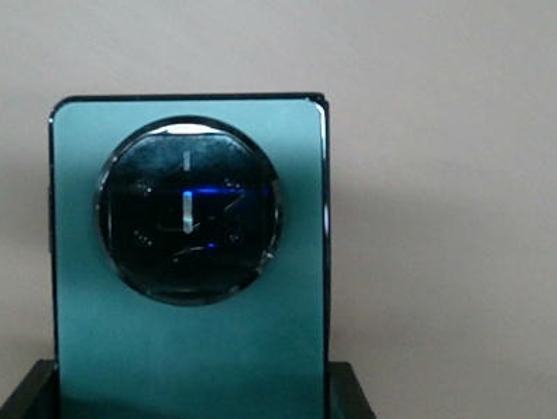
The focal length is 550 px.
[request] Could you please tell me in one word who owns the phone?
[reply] Unknown
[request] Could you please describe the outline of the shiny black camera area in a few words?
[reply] Round, like a circle
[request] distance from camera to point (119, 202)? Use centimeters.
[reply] The depth is 12.5 cm.
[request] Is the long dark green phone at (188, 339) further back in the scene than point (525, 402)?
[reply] nope
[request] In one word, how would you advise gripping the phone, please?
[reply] Gently
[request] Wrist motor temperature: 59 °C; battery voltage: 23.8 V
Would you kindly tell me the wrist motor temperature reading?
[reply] The wrist motor temperature is 59 °C.
